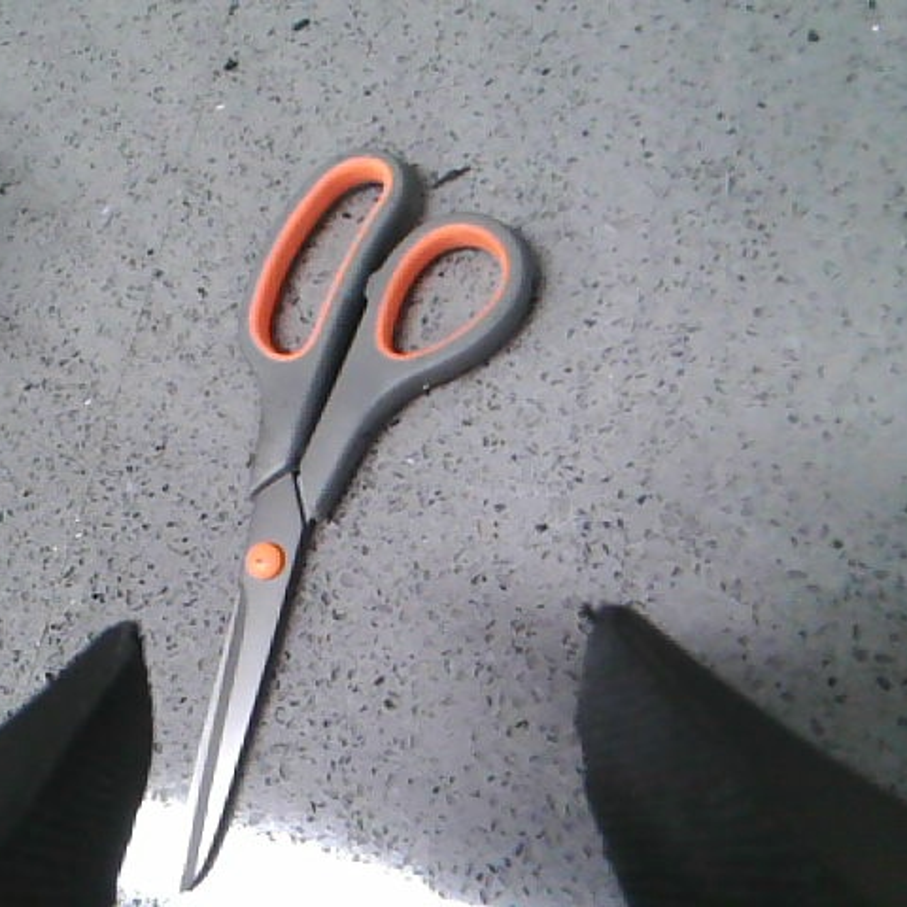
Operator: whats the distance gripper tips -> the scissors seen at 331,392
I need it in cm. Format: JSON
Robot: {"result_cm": 14.2}
